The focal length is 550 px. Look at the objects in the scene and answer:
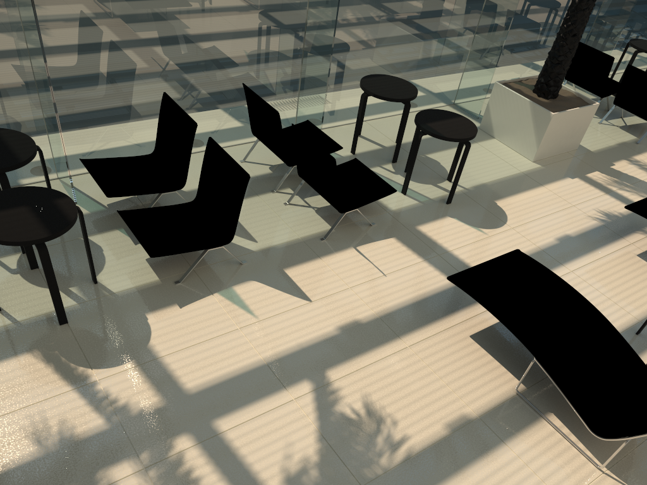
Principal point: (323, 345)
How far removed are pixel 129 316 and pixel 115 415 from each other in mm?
965

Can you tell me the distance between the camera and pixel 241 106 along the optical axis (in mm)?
6186

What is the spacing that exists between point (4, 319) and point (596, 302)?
17.1ft

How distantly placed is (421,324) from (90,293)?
9.09 feet

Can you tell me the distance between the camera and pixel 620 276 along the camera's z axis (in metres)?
5.70

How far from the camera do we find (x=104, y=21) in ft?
15.9

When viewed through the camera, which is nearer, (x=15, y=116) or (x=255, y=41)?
(x=15, y=116)

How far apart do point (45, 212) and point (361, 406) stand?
2645 mm

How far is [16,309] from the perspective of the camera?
4.26 metres

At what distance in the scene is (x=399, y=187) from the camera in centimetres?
634

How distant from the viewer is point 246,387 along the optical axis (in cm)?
405

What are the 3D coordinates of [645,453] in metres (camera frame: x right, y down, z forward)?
(2.42, 0.81, 4.14)

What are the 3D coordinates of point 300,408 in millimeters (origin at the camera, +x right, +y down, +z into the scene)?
(-167, 462, 3982)

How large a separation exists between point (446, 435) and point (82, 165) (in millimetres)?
4448

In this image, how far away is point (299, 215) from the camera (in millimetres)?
5669

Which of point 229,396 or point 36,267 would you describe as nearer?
point 229,396

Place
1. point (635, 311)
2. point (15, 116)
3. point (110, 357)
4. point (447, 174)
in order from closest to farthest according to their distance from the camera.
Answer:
point (110, 357), point (15, 116), point (635, 311), point (447, 174)

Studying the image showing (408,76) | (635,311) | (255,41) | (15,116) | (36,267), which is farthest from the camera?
(408,76)

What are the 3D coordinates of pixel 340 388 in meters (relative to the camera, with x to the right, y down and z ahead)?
(0.13, 0.33, 4.17)

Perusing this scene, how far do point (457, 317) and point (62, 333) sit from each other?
128 inches

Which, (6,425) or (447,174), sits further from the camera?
(447,174)

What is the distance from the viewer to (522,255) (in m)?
4.93

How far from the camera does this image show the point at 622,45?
32.1 feet
